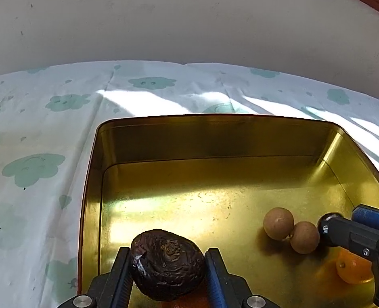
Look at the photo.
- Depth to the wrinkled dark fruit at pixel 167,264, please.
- ~3.7 in
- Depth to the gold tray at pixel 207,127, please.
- ~8.3 in
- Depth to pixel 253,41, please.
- ~20.2 in
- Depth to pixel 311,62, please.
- ~21.3 in
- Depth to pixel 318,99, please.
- ~15.4 in
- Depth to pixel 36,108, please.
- ~11.4 in
